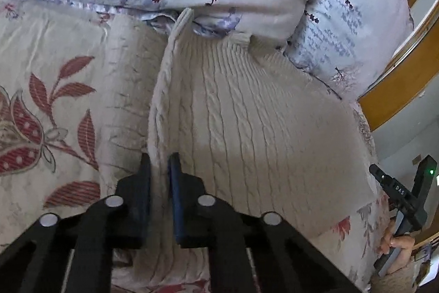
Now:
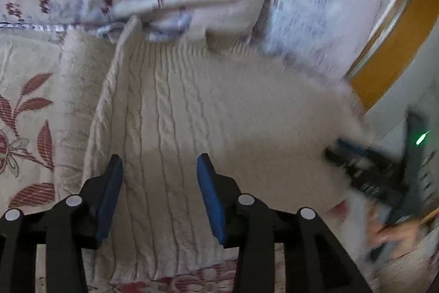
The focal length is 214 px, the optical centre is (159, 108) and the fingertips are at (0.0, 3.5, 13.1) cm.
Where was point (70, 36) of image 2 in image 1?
[120, 21]
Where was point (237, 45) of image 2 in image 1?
[273, 54]
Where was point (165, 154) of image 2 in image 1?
[215, 153]
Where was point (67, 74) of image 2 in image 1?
[117, 63]
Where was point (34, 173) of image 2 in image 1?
[74, 170]
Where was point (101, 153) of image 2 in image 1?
[165, 146]
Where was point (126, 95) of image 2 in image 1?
[179, 88]
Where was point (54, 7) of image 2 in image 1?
out of view
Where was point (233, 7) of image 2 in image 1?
[278, 17]
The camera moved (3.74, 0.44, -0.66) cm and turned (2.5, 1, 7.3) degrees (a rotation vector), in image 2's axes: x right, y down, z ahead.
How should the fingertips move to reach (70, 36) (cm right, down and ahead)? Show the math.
In image 1: (120, 21)
Lens distortion: too large to triangulate
Depth by eye ≈ 18.7 cm
Right of the camera ≈ -8.6 cm
Down from the camera ≈ -6.9 cm
Offset = (right, down, depth) − fingertips = (-8.6, -6.9, 18.7) − (0.0, 3.5, 13.1) = (-8.6, -10.4, 5.6) cm
Would closing now pinch that exact spot? no
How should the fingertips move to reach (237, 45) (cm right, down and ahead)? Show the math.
In image 1: (273, 54)
Lens distortion: too large to triangulate
Depth by eye ≈ 28.5 cm
Right of the camera ≈ 11.2 cm
Down from the camera ≈ -9.0 cm
Offset = (right, down, depth) − fingertips = (11.2, -9.0, 28.5) − (0.0, 3.5, 13.1) = (11.2, -12.5, 15.4) cm
Would closing now pinch that exact spot? no
